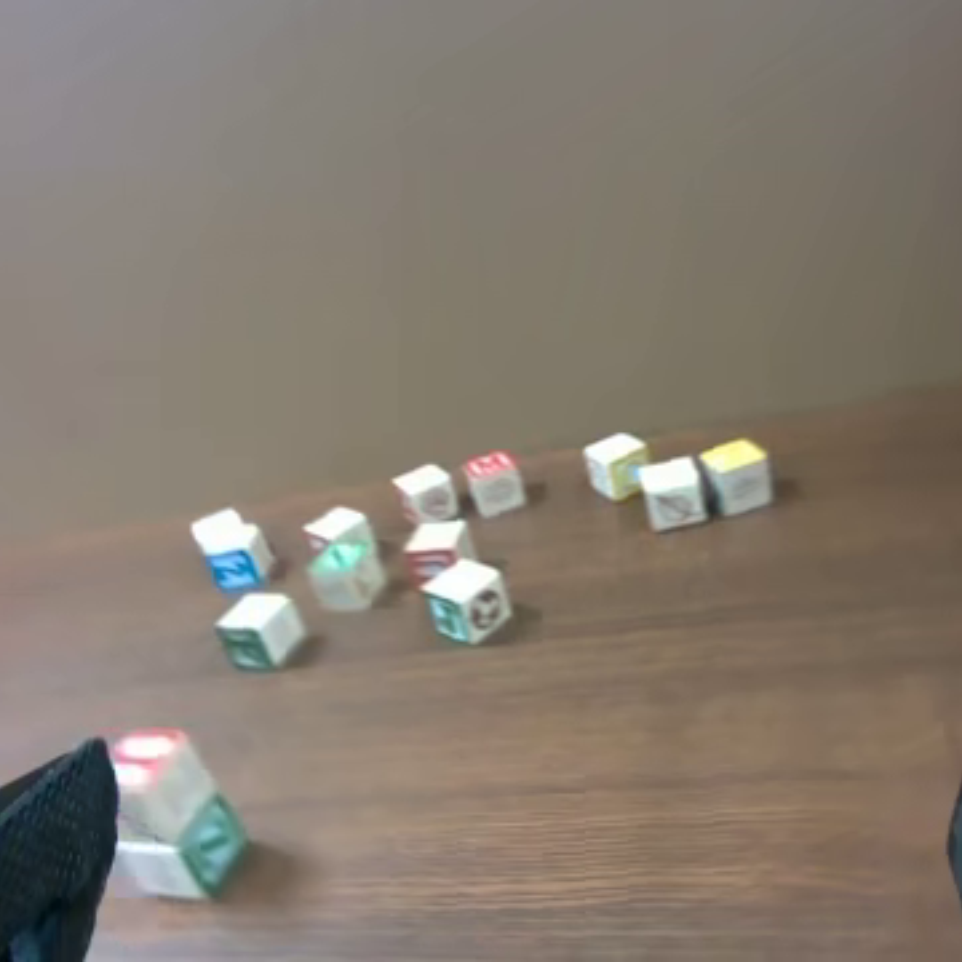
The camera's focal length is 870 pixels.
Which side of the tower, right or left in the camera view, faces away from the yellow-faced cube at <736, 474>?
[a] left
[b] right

[a]

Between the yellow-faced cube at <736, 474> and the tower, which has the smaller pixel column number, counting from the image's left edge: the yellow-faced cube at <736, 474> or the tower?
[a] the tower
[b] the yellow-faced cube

[a]

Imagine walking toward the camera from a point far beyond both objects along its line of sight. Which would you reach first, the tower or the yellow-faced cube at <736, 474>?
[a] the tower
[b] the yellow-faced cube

[b]

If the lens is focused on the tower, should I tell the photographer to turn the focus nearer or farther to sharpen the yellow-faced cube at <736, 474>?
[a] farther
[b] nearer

[a]

